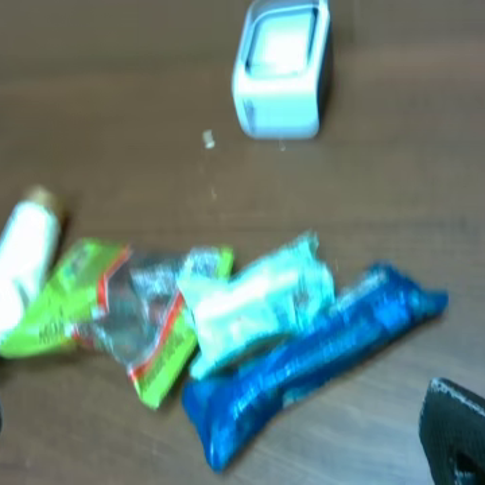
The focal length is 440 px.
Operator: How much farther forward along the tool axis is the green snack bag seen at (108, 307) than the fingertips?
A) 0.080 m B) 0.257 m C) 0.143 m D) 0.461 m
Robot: B)
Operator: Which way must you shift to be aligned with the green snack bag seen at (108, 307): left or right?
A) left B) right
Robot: A)
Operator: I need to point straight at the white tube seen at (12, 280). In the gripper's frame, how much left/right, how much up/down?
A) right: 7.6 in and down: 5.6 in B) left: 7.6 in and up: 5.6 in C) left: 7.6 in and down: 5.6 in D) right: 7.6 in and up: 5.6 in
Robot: C)
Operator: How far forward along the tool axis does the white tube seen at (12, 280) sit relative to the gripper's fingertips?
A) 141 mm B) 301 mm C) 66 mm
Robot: B)
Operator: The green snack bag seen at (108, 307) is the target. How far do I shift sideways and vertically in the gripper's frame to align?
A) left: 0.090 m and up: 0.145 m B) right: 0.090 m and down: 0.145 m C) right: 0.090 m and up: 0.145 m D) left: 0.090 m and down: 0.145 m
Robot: D)
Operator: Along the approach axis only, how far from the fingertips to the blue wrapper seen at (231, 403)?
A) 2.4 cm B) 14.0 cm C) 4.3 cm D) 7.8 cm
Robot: B)
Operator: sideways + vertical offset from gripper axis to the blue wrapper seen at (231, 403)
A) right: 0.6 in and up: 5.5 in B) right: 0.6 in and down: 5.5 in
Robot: B)
